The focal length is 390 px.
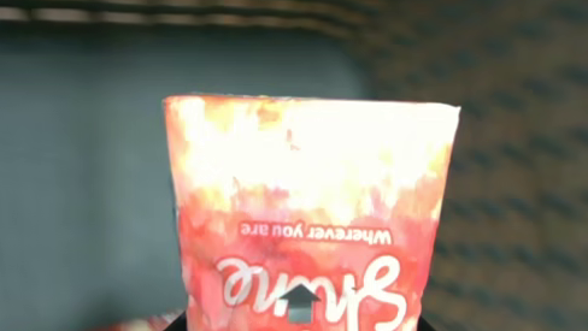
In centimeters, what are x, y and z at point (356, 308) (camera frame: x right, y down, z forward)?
(1.1, 2.4, 6.5)

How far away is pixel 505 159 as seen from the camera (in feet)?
0.797

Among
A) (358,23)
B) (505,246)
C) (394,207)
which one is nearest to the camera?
(394,207)

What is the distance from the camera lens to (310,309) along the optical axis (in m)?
0.065

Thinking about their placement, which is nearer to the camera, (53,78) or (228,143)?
(228,143)

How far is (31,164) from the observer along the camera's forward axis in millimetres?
261

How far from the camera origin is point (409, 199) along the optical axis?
6.4cm

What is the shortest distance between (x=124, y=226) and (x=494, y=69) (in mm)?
267

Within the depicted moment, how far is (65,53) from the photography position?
272 mm

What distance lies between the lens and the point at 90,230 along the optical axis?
0.269 meters

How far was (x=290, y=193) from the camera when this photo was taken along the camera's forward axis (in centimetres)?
6.3

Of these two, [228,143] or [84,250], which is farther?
[84,250]

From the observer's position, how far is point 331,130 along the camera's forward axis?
0.062 metres

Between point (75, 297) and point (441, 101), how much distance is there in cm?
28.6

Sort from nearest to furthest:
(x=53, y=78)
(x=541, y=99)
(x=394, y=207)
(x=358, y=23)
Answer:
(x=394, y=207)
(x=541, y=99)
(x=53, y=78)
(x=358, y=23)

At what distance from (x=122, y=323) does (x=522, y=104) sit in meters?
0.294

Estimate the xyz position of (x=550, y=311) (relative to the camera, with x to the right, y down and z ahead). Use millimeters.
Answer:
(156, 89, 228)

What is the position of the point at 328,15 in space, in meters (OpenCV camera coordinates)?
(0.028, -0.121, 0.319)

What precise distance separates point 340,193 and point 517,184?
218 mm

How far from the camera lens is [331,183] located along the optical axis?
0.063 metres

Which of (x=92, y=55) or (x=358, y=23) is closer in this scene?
(x=92, y=55)

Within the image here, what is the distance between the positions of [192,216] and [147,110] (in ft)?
0.814

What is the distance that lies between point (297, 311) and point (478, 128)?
232 millimetres
